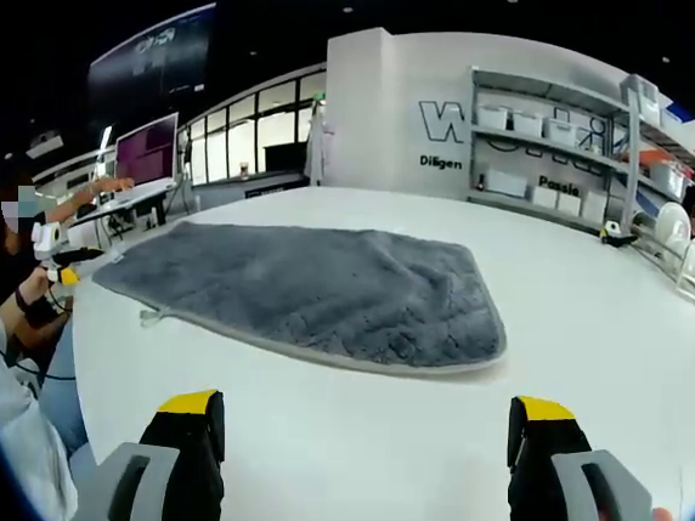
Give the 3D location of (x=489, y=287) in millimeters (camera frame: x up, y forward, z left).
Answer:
(-33, 303, -187)

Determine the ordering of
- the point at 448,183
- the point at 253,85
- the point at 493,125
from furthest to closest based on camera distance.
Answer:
the point at 253,85 → the point at 448,183 → the point at 493,125

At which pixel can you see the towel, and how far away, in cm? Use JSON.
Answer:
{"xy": [322, 288], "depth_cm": 29.0}

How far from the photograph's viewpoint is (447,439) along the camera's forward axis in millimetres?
122

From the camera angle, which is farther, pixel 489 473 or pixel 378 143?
pixel 378 143

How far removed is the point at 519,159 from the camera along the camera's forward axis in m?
2.022

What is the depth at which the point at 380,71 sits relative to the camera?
2241mm

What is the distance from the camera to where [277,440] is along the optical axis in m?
0.126

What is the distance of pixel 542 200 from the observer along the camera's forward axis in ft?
5.717

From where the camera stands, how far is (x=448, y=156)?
7.958ft

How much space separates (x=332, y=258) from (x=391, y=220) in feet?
0.960

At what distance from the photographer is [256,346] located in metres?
0.211

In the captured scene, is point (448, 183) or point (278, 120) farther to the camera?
point (278, 120)

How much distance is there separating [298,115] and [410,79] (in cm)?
217.5

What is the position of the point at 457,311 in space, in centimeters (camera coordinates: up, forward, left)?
(-4.9, 23.3, -10.8)

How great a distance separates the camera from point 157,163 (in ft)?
2.136

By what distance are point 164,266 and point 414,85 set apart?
2.946 metres

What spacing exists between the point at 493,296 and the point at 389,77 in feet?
9.631
